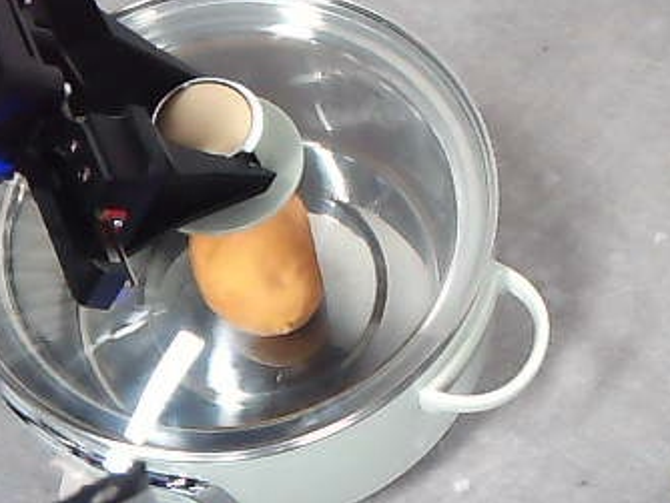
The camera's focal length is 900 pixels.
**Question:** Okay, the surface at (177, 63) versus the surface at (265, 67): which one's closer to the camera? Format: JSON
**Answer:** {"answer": "surface at (177, 63)"}

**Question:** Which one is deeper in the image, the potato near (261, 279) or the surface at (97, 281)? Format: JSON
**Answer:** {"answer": "potato near (261, 279)"}

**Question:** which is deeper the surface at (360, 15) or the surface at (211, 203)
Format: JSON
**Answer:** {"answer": "surface at (360, 15)"}

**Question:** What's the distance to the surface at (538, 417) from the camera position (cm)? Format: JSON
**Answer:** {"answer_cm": 48.7}

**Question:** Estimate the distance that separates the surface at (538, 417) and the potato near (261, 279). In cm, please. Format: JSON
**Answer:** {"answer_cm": 17.5}

